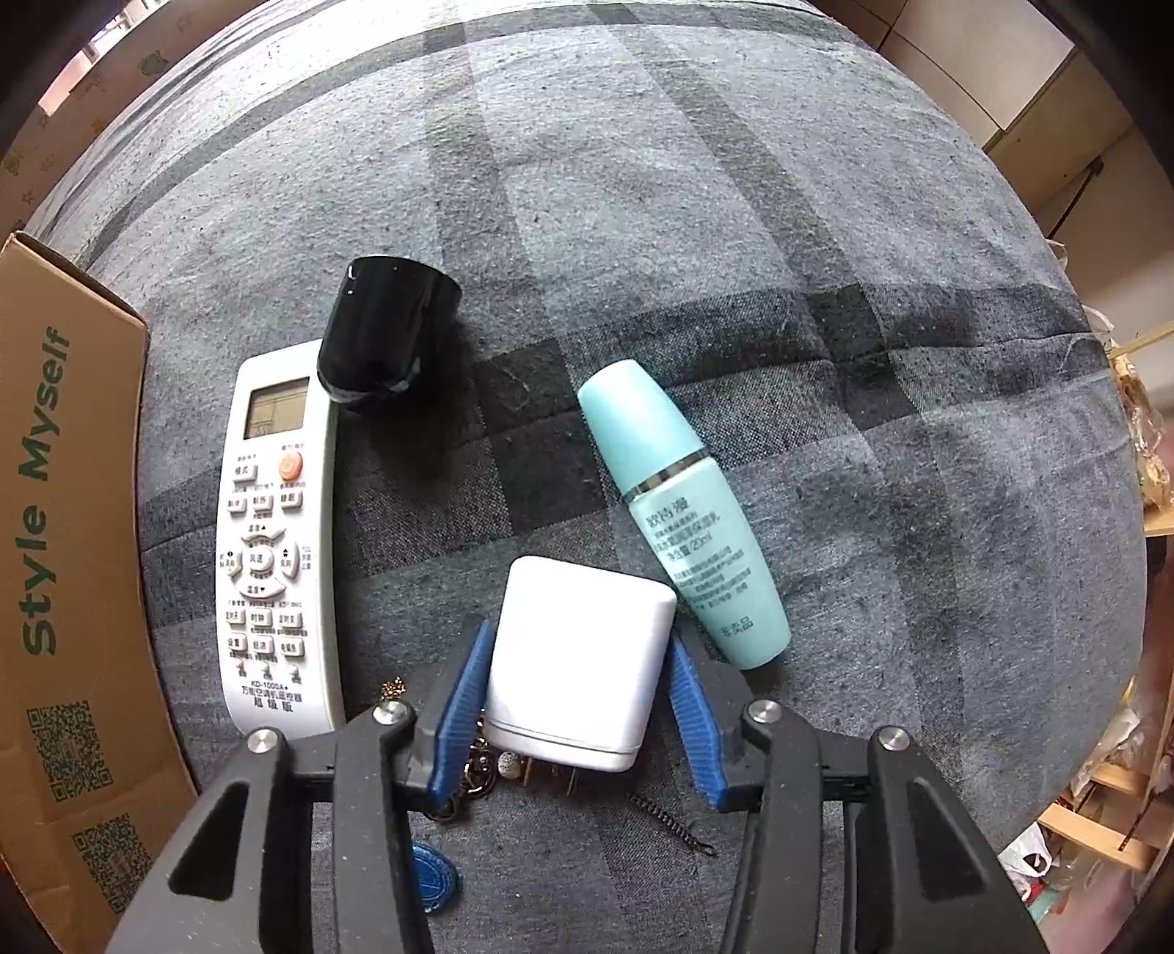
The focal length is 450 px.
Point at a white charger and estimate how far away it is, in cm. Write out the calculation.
Pixel: (580, 661)
Endpoints: (493, 649), (657, 683)
Span in the image = sqrt((657 - 493)^2 + (683 - 649)^2) = 167 px
Real span: about 3.9 cm
Distance from the camera = focal length * real span / span in the image = 450 * 3.9 / 167 = 10.5 cm
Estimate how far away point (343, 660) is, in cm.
12.4
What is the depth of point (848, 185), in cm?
13.6
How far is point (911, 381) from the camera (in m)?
0.124
